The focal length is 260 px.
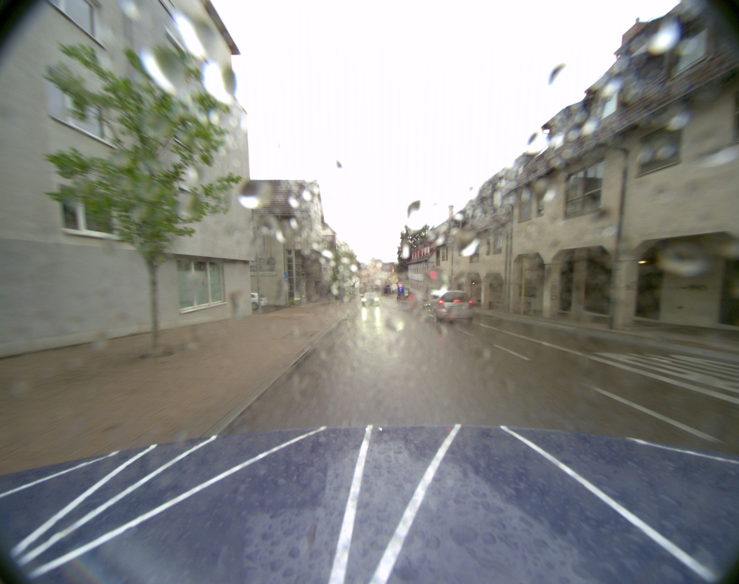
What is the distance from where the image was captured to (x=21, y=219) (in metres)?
5.66

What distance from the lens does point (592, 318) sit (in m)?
13.7

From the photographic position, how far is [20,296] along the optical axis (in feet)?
18.5

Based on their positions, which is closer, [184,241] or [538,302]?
[184,241]

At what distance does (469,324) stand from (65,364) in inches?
481

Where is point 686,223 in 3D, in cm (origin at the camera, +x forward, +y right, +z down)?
(738, 896, -203)

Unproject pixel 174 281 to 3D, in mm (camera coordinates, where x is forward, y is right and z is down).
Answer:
(10063, -7637, -514)

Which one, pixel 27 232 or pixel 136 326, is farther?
pixel 136 326

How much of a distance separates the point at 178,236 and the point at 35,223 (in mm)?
3085

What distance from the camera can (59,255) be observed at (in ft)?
20.9

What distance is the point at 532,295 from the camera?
1909 centimetres

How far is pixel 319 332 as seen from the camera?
10484 mm

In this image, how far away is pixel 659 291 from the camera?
35.2 ft

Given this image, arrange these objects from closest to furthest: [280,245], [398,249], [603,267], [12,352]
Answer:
[12,352]
[603,267]
[280,245]
[398,249]

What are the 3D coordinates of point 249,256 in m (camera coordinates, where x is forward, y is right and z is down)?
(15.76, -7.39, -2.33)

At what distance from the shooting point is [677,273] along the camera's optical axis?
1012 cm

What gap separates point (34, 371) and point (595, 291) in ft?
66.5

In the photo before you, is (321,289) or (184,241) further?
(321,289)

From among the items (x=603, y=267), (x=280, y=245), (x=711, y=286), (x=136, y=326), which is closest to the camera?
(x=136, y=326)

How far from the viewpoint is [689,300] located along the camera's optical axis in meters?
9.71

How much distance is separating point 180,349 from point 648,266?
17.8m

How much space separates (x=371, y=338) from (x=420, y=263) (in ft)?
116

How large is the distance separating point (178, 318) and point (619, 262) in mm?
16667
